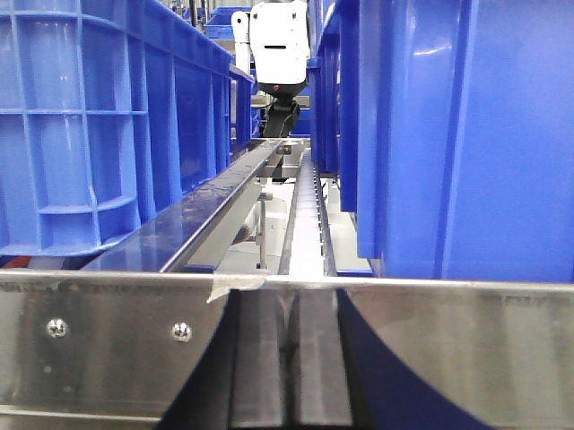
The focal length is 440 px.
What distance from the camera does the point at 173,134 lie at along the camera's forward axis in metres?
0.379

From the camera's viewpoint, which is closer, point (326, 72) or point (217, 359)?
point (217, 359)

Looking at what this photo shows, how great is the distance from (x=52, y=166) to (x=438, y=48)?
0.671 feet

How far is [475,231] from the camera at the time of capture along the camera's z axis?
20.8 cm

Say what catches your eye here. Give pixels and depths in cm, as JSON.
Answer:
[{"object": "steel rail", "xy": [107, 345], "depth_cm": 19.8}]

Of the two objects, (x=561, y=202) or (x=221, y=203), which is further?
(x=221, y=203)

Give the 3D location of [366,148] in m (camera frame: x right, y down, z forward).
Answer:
(0.044, -0.028, 0.242)

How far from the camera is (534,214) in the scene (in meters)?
0.206

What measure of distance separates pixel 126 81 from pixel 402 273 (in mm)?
198

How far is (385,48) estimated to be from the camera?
0.184 metres

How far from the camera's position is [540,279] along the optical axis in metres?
0.210

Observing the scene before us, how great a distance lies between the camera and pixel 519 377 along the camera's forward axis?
19.3 centimetres

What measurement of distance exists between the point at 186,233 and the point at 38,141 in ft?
0.312

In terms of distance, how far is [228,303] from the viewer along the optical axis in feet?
0.328

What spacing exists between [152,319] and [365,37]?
0.595 ft

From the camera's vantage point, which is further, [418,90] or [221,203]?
[221,203]

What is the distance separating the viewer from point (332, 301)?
0.323 feet

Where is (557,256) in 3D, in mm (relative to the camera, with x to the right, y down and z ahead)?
(127, 27, 209)
